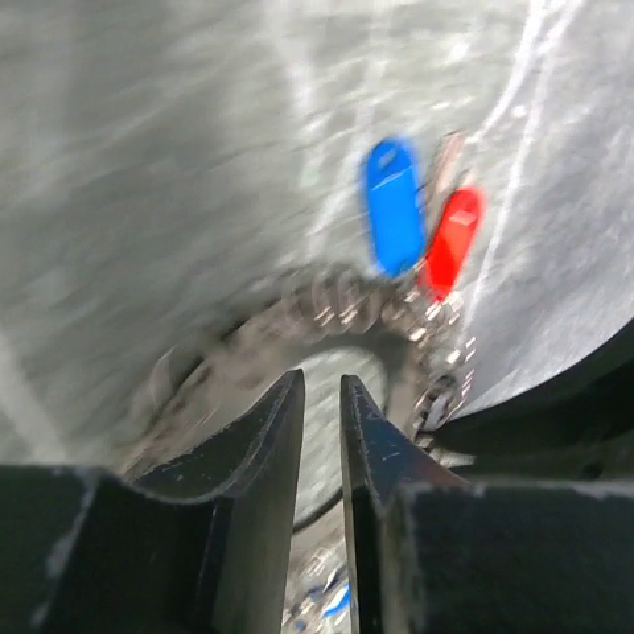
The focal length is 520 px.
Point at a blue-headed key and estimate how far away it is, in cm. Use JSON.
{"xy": [391, 185], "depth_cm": 17.2}
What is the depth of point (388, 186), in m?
0.171
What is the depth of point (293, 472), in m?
0.121
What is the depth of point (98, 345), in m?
0.129
